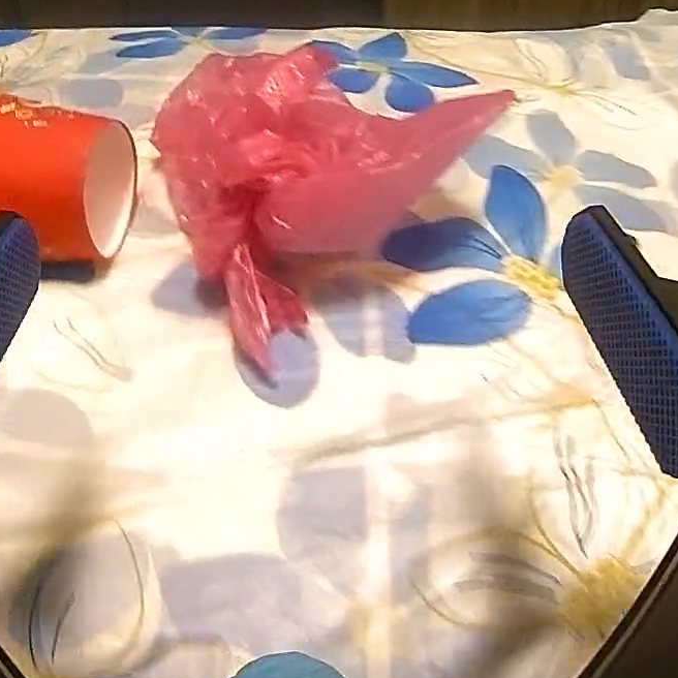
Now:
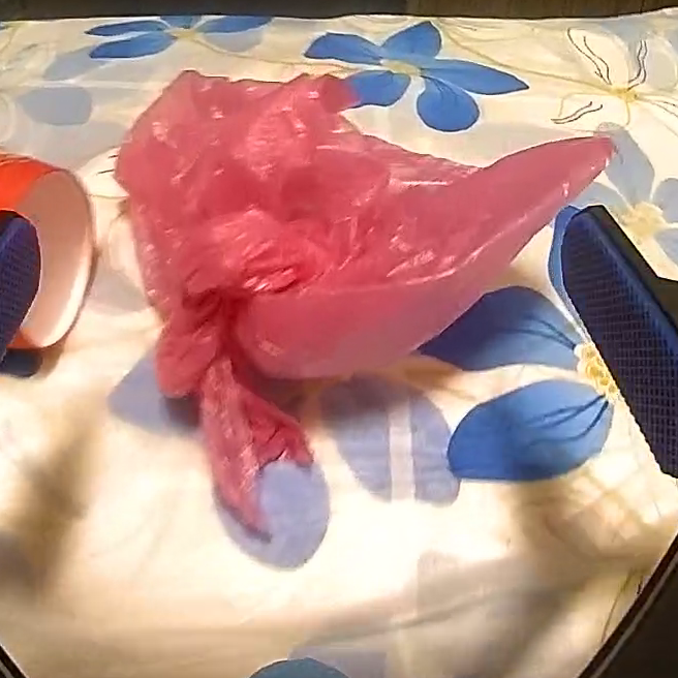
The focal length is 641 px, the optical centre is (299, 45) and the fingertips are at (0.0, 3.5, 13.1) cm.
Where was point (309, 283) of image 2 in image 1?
[306, 179]
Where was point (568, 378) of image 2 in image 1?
[497, 279]
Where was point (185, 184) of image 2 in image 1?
[218, 122]
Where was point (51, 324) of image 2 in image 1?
[106, 240]
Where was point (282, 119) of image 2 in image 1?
[288, 71]
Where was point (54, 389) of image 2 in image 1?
[106, 291]
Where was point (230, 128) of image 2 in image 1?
[251, 81]
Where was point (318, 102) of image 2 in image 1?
[313, 62]
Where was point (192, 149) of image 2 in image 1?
[220, 103]
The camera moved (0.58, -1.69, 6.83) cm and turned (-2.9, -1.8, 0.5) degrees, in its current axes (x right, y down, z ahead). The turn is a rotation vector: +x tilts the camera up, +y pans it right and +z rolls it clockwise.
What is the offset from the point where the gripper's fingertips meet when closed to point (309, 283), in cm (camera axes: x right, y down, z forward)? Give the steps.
Same point in image 1: (306, 179)
Lens distortion: small
Without the rotation = (306, 179) rotated by (2.9, 1.8, -0.5) degrees = (327, 145)
Disparity in y = 145 - 283 = -138 px
Pixels from centre = 145 - 45 = 100 px
Depth = (focal length · move down - pixels from centre · move ahead) / disparity = (641 · (-1.69) - 100 · 6.83) / (-138) = (-1083.29 - 683) / (-138) = -1766.29 / (-138) = 12.8 cm
Right of the camera ≈ 0.2 cm
Down from the camera ≈ 5.0 cm
Offset = (right, down, depth) - fingertips = (0.2, 5.0, 12.8) - (0.0, 3.5, 13.1) = (0.2, 1.5, -0.3) cm
If I closed now, would that point be between the fingertips? maybe
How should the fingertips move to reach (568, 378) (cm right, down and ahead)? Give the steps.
Same point in image 1: (497, 279)
Lens distortion: too large to triangulate
Depth ≈ 14.4 cm
Right of the camera ≈ 7.2 cm
Down from the camera ≈ 8.9 cm
Offset = (right, down, depth) - fingertips = (7.2, 8.9, 14.4) - (0.0, 3.5, 13.1) = (7.2, 5.4, 1.3) cm
If I closed now, would that point be between the fingertips? no
